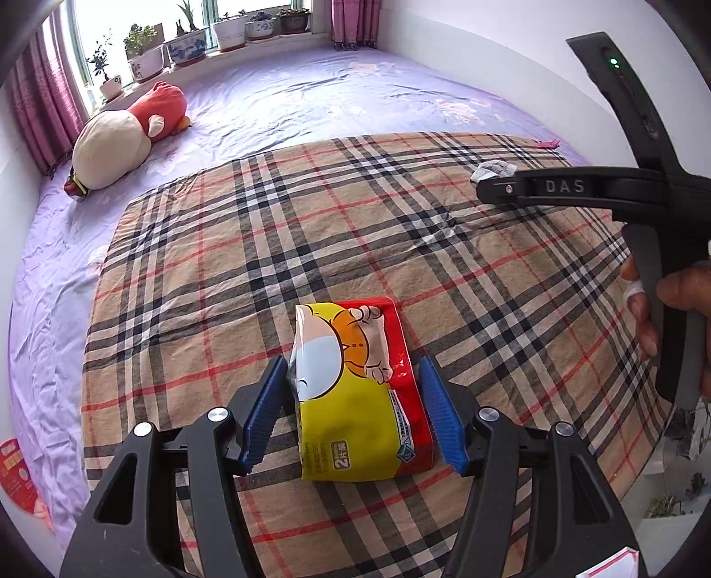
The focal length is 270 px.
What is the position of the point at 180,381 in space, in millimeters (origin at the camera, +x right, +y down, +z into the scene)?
(-91, 46, 116)

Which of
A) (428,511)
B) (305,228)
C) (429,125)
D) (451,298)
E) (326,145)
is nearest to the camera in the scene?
(428,511)

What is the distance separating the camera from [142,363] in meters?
0.119

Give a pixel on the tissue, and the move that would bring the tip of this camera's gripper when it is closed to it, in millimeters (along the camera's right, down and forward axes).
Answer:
[493, 169], offset (115, -136, 55)

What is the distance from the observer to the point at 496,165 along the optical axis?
0.187 meters

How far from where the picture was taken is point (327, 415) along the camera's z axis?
9.5cm

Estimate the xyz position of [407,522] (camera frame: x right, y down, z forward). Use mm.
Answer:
(23, 100, 86)

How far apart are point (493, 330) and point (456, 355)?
0.028 m

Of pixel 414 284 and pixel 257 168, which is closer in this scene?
pixel 414 284

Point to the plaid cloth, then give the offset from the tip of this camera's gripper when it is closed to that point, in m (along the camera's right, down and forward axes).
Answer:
[221, 266], offset (-0.083, -0.051, 0.026)

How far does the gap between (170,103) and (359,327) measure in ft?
3.420

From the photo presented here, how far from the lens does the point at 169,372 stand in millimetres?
118

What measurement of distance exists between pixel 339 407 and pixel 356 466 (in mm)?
25

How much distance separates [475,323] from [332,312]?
3.06 inches

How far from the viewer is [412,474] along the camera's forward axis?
98mm

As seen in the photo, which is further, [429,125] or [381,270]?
[429,125]

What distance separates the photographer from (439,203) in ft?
0.623

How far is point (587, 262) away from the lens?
167 millimetres

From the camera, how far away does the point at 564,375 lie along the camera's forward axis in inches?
4.71
